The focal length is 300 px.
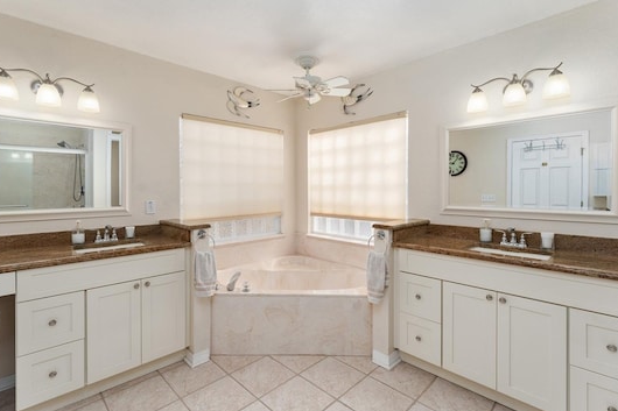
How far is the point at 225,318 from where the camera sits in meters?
2.46

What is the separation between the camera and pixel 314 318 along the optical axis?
2488 millimetres

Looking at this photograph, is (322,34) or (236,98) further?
(236,98)

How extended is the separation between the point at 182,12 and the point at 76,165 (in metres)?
1.41

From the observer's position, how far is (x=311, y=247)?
12.0ft

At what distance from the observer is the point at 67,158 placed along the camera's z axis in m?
2.20

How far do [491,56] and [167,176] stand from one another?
2894mm

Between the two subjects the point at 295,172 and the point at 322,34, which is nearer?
the point at 322,34

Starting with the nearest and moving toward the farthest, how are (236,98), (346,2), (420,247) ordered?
(346,2) < (420,247) < (236,98)

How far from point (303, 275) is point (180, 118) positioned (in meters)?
2.03

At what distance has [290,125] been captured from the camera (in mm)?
3749

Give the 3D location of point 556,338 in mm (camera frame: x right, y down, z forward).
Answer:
(1355, 723, 1723)

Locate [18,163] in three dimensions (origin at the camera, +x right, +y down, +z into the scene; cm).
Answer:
(-204, -30, 201)

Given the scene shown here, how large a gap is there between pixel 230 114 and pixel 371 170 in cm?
161

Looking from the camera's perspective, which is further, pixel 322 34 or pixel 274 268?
pixel 274 268

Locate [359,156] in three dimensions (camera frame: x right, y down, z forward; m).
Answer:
(0.54, -0.53, 3.21)

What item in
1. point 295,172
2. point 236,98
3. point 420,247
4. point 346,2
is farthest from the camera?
point 295,172

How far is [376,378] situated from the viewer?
87.3 inches

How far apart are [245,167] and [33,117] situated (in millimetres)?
1814

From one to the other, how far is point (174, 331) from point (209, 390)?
1.68 ft

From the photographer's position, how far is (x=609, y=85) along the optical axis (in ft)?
6.27

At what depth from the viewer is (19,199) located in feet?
6.64

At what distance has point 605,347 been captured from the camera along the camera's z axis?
5.24 feet
